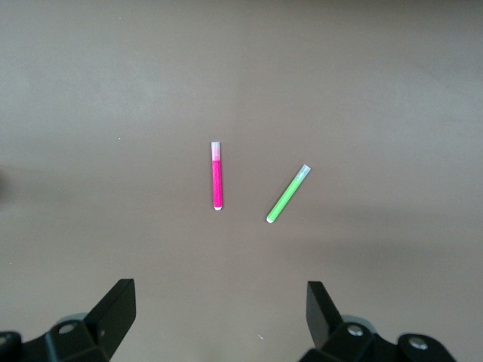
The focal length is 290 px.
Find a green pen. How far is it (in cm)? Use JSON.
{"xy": [304, 171], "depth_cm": 56.1}
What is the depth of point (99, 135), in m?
0.57
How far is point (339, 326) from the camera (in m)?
0.11
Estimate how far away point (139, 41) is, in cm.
53.9
